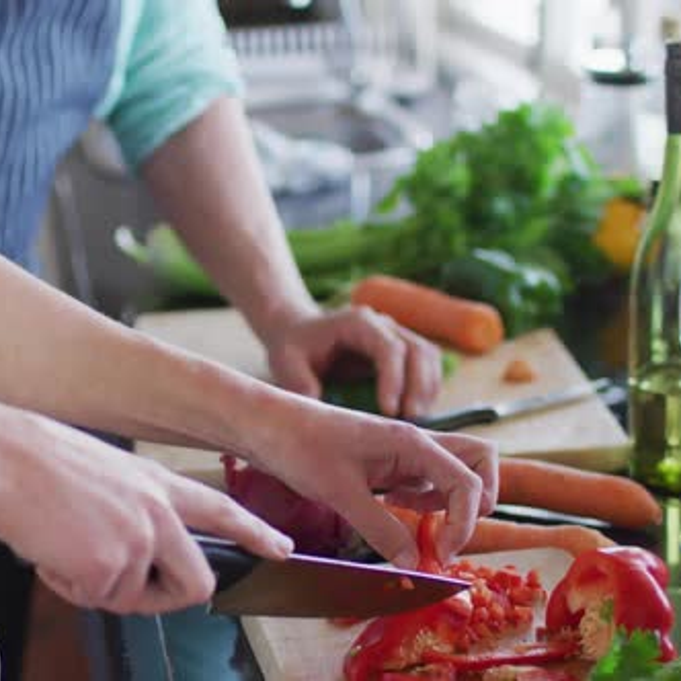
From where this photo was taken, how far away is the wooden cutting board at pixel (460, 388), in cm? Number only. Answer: 218.1
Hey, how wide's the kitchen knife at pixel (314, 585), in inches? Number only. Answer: 1.3
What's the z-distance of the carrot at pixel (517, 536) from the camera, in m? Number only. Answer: 1.814
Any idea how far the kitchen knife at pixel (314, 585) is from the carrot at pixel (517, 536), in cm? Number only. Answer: 25.8
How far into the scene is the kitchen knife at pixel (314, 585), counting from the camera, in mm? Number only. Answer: 1601
